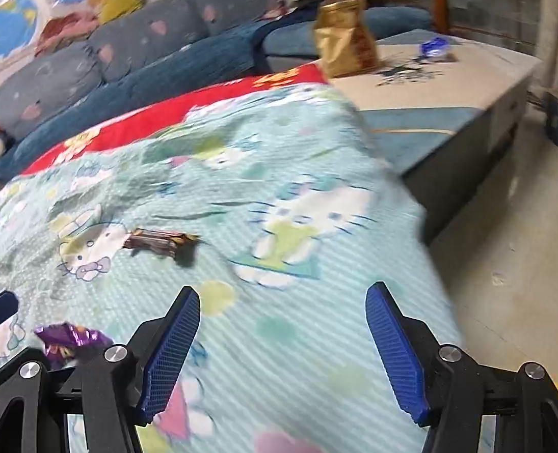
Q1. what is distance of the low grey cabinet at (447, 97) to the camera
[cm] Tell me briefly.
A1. That's 68.2 cm.

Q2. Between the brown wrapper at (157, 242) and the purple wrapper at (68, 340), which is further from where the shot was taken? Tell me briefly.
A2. The brown wrapper.

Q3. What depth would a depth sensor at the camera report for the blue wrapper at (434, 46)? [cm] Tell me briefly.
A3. About 88.7 cm from the camera.

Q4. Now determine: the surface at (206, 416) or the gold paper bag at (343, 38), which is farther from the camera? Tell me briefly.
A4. The gold paper bag at (343, 38) is more distant.

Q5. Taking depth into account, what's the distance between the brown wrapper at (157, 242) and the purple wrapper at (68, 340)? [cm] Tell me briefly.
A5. roughly 11.6 cm

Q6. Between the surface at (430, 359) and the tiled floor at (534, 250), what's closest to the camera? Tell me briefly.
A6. the surface at (430, 359)

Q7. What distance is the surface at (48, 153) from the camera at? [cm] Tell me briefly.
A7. It's about 66.1 cm away.

